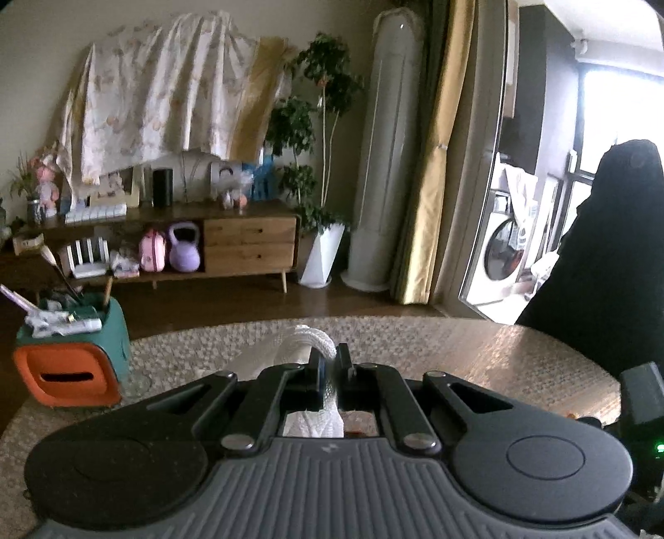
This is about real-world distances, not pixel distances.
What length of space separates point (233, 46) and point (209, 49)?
14.1cm

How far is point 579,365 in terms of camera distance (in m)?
0.617

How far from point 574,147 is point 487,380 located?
2.860 metres

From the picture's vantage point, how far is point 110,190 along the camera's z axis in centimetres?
141.7

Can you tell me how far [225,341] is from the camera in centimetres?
60.3

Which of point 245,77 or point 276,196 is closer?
point 245,77

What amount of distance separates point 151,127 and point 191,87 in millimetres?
298

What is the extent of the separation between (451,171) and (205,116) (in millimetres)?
1401

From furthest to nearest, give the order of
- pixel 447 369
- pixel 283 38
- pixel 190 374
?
pixel 283 38 → pixel 447 369 → pixel 190 374

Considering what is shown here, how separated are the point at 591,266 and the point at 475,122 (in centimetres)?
108.5

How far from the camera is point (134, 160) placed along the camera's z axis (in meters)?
1.349

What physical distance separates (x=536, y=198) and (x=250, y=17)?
2.415 metres

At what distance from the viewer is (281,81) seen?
1505 millimetres

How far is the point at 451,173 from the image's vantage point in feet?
5.313

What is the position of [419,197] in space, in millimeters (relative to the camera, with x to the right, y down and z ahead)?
(497, -432, 1621)

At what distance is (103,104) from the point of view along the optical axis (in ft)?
3.774

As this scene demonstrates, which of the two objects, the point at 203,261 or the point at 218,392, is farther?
the point at 203,261

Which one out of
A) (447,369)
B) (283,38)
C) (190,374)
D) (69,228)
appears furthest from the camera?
(283,38)

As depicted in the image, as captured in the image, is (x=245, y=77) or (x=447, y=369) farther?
(x=245, y=77)

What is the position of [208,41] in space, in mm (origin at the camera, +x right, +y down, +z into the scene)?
(-654, -1279, 1235)

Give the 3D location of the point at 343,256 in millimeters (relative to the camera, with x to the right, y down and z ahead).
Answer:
(100, -139, 2124)

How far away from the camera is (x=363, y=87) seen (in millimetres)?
1513

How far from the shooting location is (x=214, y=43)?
1.253 meters
